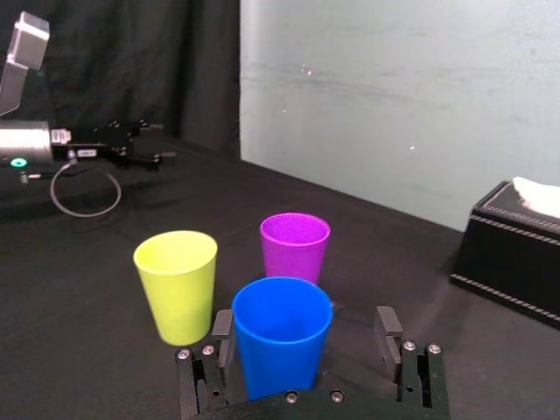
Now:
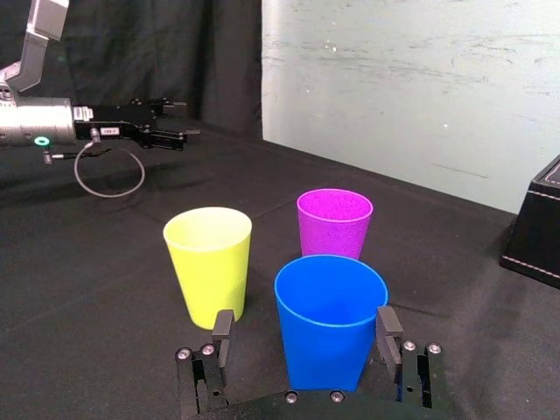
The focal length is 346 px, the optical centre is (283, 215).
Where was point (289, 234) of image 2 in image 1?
[258, 254]
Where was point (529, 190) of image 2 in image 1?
[471, 215]
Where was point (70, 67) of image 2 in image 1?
[49, 86]
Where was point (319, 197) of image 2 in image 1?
[281, 221]
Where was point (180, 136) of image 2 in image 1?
[156, 158]
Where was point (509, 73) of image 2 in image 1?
[467, 101]
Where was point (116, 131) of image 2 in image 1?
[93, 153]
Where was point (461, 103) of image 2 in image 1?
[426, 128]
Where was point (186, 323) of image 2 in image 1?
[155, 340]
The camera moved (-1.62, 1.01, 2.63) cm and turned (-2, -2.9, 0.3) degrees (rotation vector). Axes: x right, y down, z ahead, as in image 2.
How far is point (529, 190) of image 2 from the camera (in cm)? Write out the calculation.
Match in image 1: (471, 215)
Lens distortion: small
Without the rotation = (471, 215) rotated by (2, 2.9, -0.3) degrees = (494, 202)
Parallax in x = 494 - 529 = -35 px
Pixels from centre = 494 - 283 = 211 px
Depth = (focal length × move right - pixels from centre × move ahead) / parallax = (346 × (-1.62) - 211 × 2.63) / (-35) = (-560.52 - 554.93) / (-35) = -1115.45 / (-35) = 31.9 cm
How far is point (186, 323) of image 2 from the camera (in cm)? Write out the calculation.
Match in image 1: (155, 340)
Lens distortion: small
Without the rotation = (155, 340) rotated by (2, 2.9, -0.3) degrees = (177, 325)
Parallax in x = 177 - 186 = -9 px, too small to triangulate
Estimated depth ≈ 27.6 cm
